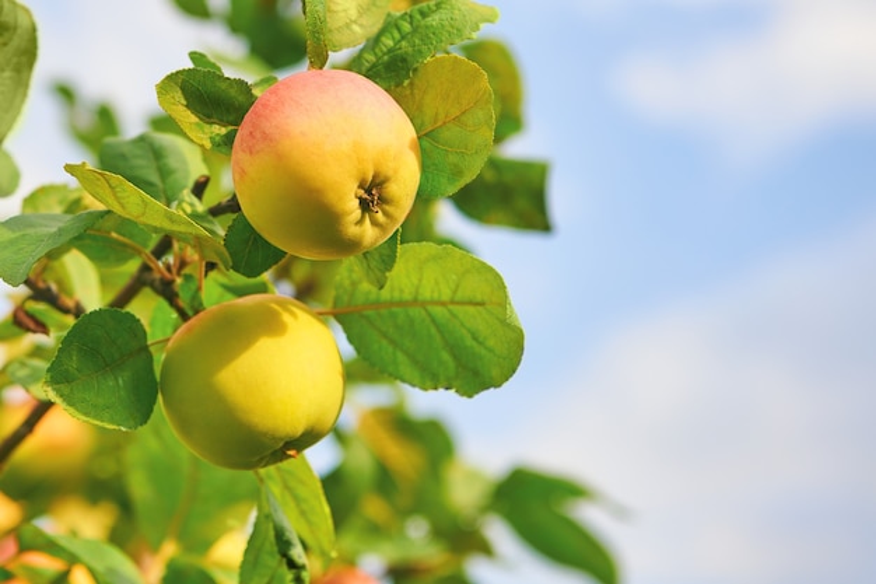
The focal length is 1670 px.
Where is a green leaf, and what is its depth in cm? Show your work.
Pixel: (433, 320)
Edge pixels: (336, 289), (522, 348)
Size in pixels = sqrt((522 - 336)**2 + (348 - 289)**2) = 195 px
Real size ~ 7.9 cm
Depth = focal length * real size / size in pixels = 1670 * 7.9 / 195 = 67.7 cm
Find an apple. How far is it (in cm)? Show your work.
Pixel: (325, 164)
Edge pixels: (316, 70), (335, 258)
Size in pixels = sqrt((335 - 316)**2 + (258 - 70)**2) = 189 px
Real size ~ 6.6 cm
Depth = focal length * real size / size in pixels = 1670 * 6.6 / 189 = 58.3 cm
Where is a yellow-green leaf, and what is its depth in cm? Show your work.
Pixel: (146, 210)
Edge pixels: (66, 164), (230, 259)
Size in pixels = sqrt((230 - 66)**2 + (259 - 164)**2) = 190 px
Real size ~ 6.8 cm
Depth = focal length * real size / size in pixels = 1670 * 6.8 / 190 = 59.8 cm
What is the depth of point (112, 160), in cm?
71.6
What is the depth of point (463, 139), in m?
0.624
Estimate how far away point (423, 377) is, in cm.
68.0
